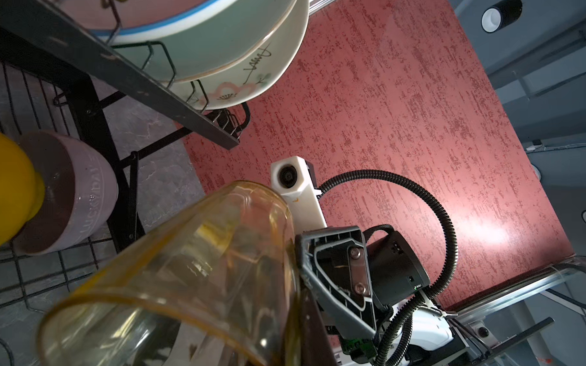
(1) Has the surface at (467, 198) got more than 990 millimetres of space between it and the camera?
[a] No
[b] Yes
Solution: a
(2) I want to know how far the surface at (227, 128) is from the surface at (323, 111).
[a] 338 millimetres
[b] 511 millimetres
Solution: b
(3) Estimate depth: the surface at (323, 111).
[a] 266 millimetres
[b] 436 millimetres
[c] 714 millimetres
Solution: c
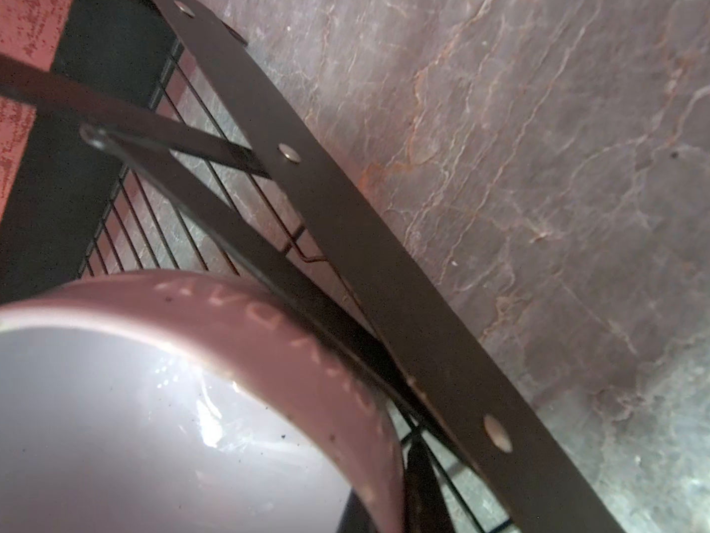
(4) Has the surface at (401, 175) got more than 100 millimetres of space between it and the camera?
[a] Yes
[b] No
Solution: a
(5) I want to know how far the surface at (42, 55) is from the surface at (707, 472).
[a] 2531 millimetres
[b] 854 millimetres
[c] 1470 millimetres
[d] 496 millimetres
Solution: d
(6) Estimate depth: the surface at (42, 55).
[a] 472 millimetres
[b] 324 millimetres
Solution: b
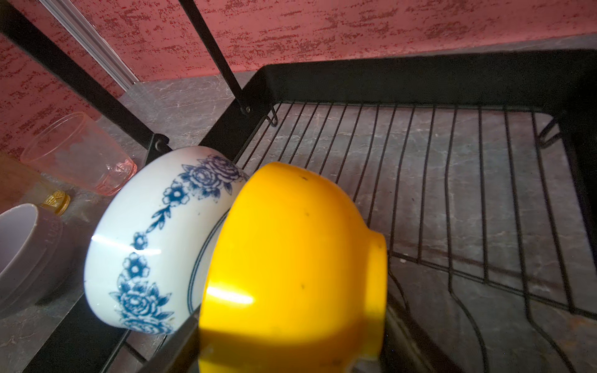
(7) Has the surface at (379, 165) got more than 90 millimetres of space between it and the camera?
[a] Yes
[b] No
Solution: a
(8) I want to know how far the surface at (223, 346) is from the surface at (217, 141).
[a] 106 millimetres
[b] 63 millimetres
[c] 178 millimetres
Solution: c
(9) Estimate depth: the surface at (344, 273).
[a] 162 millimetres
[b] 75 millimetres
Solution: b
